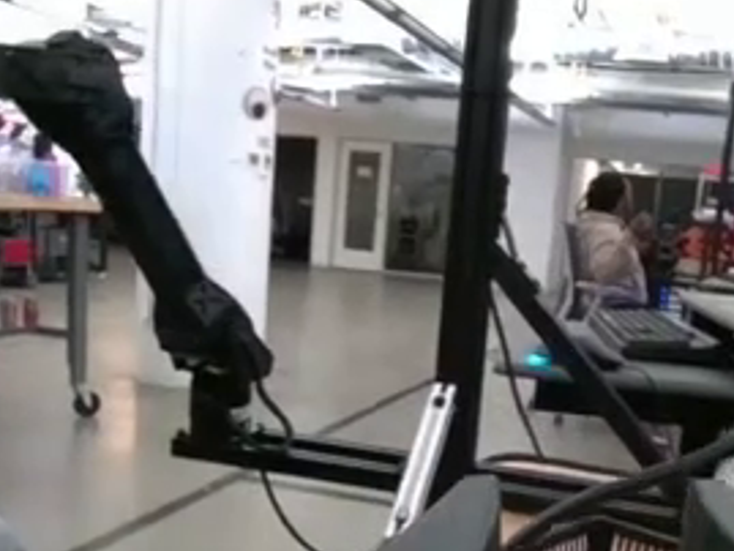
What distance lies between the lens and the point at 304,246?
5739 mm

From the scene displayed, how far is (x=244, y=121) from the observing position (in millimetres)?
4583

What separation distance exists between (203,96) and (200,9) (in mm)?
406

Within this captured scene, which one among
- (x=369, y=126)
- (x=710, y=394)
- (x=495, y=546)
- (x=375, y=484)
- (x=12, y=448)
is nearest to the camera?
(x=495, y=546)

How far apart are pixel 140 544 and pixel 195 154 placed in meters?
2.15

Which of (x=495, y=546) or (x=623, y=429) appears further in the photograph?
(x=623, y=429)

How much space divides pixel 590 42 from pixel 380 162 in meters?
1.42

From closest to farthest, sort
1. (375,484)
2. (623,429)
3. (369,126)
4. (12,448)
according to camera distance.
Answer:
(623,429) → (375,484) → (12,448) → (369,126)

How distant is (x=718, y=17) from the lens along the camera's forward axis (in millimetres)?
4869

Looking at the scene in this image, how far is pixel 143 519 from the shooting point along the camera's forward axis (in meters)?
3.14

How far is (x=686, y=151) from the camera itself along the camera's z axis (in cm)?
511.1

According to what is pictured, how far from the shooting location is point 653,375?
116.0cm

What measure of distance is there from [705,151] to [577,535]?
4934 millimetres

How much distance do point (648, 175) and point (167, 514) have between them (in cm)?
332.6

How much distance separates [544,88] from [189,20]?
2003 mm

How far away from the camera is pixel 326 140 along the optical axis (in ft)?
18.36

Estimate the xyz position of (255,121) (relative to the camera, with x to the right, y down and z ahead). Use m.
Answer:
(-0.528, -0.750, 4.625)

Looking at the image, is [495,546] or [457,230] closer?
[495,546]

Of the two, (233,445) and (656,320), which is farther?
(656,320)

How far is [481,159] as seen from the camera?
76.4 cm

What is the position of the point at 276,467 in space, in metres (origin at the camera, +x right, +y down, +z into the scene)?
(-0.086, 0.190, 0.883)

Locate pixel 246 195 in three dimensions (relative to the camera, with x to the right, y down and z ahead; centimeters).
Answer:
(-57.3, -38.8, 461.4)

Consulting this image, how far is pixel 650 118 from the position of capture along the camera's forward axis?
513.9cm
